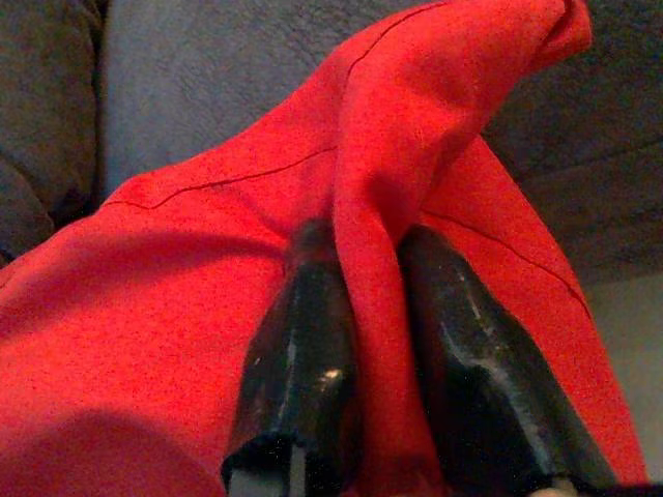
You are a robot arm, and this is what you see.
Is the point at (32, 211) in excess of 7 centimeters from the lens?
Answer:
Yes
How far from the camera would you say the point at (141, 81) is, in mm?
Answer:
Roughly 186 millimeters from the viewpoint.
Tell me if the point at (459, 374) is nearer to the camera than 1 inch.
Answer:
No
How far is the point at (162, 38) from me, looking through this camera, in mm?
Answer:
Estimated at 173 millimeters.
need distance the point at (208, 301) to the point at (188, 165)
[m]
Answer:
They're about 0.049 meters apart.
